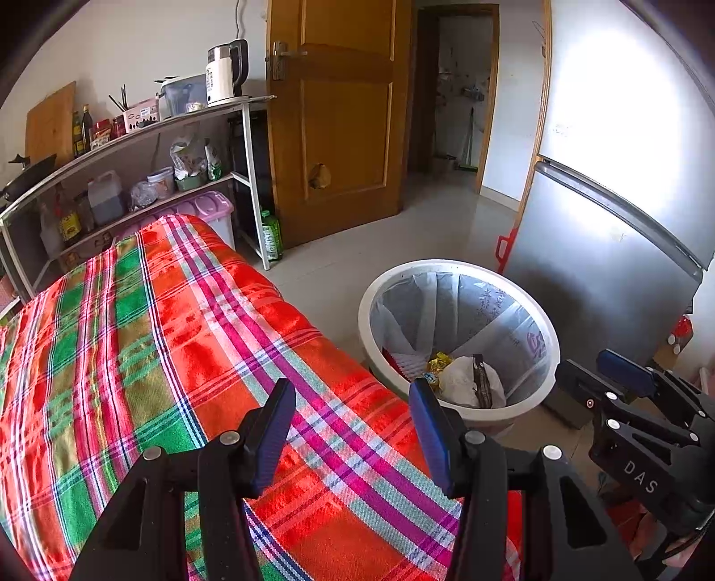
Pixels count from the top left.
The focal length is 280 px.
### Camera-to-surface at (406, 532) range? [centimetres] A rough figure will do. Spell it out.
eleven centimetres

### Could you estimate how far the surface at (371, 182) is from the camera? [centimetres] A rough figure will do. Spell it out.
one hundred thirty-five centimetres

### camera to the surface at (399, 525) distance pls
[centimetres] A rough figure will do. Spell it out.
eleven centimetres

